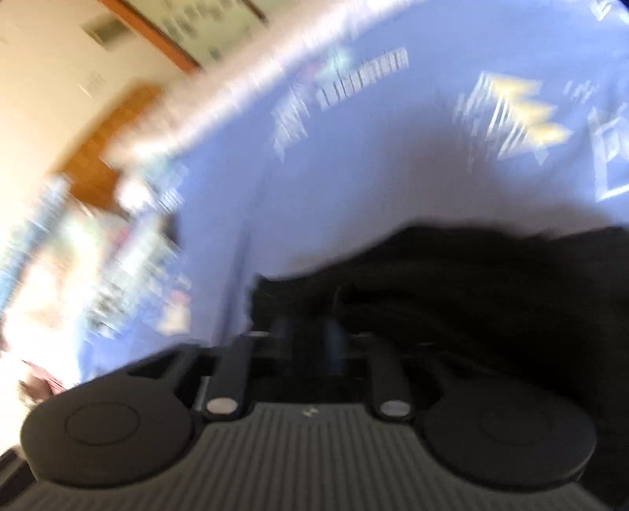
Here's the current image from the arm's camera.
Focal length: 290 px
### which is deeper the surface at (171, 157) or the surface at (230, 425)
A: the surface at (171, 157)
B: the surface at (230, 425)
A

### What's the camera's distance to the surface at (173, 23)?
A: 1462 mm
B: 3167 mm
A

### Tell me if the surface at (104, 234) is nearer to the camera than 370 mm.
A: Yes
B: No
B

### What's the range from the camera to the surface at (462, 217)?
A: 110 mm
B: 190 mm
B

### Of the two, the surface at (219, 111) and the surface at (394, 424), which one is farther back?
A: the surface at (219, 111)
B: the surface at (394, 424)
A

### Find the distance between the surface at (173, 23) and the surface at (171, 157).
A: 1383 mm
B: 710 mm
A

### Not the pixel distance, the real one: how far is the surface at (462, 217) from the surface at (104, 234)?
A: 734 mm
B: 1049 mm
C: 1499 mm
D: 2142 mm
B

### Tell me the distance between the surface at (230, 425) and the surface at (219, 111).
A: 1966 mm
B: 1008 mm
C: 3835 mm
B

